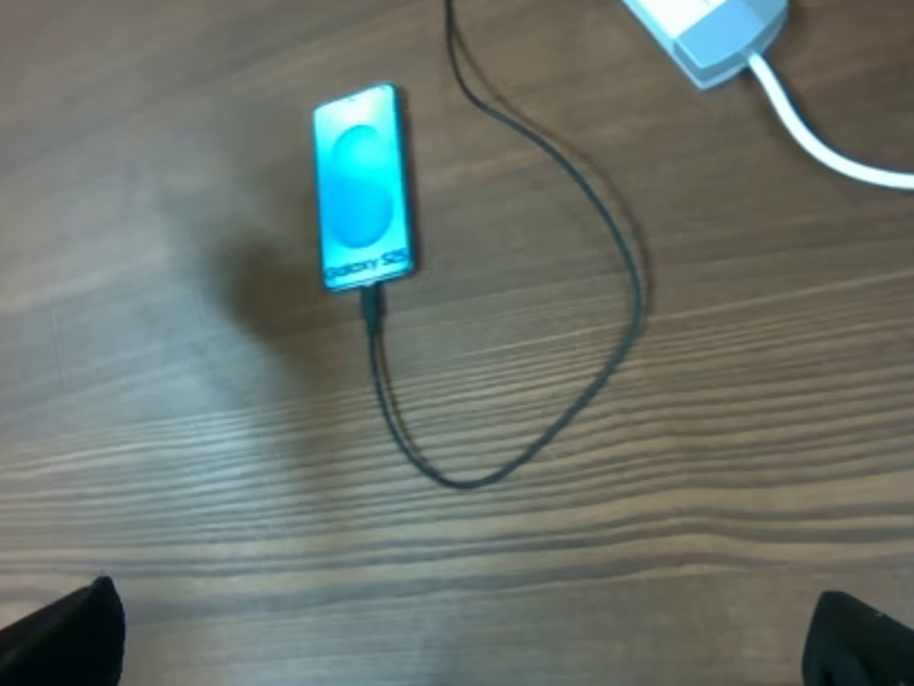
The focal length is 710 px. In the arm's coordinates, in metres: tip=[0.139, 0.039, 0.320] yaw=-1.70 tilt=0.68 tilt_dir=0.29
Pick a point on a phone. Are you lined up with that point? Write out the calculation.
Phone: pixel (362, 172)
Where the gripper would land if lowered vertically: (651, 529)
Error right in the image ≈ -0.188 m
Error up in the image ≈ 0.244 m
Image right, in the arm's axes = (cos(yaw), sin(yaw)) = (cos(-1.70), sin(-1.70)) = (-0.129, -0.992)
Image up, in the arm's axes = (-sin(yaw), cos(yaw)) = (0.992, -0.129)
Move = error right × image right + error up × image up = -0.188 × (-0.129, -0.992) + 0.244 × (0.992, -0.129) = (0.266, 0.155) m
New position = tip + move = (0.139, 0.039) + (0.266, 0.155) = (0.405, 0.194) m
Distance to move = √(0.266² + 0.155²) = 0.308 m
Lined up (within 0.02 m)? 0.308 ≥ 0.02, so no
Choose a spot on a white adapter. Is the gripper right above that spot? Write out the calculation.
White adapter: pixel (713, 14)
Where the gripper would land if lowered vertically: (651, 529)
Error right in the image ≈ 0.052 m
Error up in the image ≈ 0.301 m
Image right, in the arm's axes = (cos(yaw), sin(yaw)) = (cos(-1.70), sin(-1.70)) = (-0.129, -0.992)
Image up, in the arm's axes = (-sin(yaw), cos(yaw)) = (0.992, -0.129)
Move = error right × image right + error up × image up = 0.052 × (-0.129, -0.992) + 0.301 × (0.992, -0.129) = (0.292, -0.090) m
New position = tip + move = (0.139, 0.039) + (0.292, -0.090) = (0.431, -0.051) m
Distance to move = √(0.292² + (-0.090)²) = 0.306 m
Lined up (within 0.02 m)? 0.306 ≥ 0.02, so no
